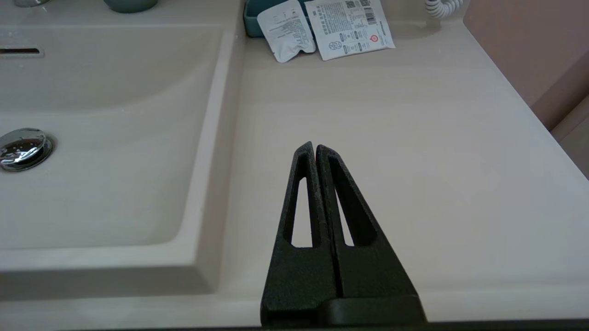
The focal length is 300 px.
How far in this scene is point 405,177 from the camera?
30.1cm

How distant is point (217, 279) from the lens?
0.795 ft

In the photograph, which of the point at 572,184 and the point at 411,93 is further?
the point at 411,93

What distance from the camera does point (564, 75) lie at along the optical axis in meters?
0.609

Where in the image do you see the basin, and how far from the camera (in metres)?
[91,184], 0.361 metres

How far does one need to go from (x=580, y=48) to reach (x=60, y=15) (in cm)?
89.1

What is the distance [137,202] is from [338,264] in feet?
1.061

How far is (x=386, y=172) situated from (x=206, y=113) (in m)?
0.193

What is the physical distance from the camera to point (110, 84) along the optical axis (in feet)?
1.389

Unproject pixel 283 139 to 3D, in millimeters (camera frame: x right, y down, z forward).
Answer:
(-13, -31, 335)

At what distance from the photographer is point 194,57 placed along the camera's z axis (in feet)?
1.327

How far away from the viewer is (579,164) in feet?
2.166

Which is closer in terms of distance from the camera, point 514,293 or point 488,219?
point 514,293

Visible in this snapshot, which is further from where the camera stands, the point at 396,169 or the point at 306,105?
the point at 306,105

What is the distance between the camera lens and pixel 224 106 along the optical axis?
1.014 ft

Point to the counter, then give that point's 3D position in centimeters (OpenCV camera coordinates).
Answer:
(413, 137), at (13.6, -3.4, 33.4)

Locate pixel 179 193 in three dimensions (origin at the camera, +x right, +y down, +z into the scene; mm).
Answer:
(-129, 29, 329)

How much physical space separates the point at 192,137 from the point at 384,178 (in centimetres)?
23.1

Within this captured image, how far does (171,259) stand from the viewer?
7.95 inches
